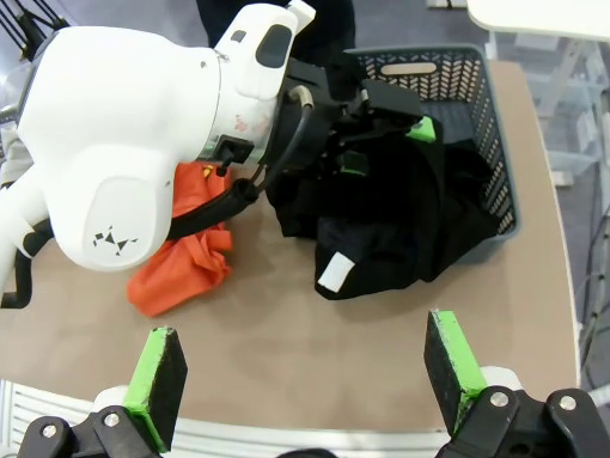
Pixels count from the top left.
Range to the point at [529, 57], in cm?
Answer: 170.5 centimetres.
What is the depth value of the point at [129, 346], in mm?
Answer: 632 millimetres.
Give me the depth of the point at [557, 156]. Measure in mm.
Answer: 1403 millimetres.
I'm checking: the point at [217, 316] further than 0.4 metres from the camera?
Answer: Yep.
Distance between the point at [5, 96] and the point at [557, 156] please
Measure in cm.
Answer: 291.4 centimetres.
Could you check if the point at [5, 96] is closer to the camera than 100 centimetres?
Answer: Nope.
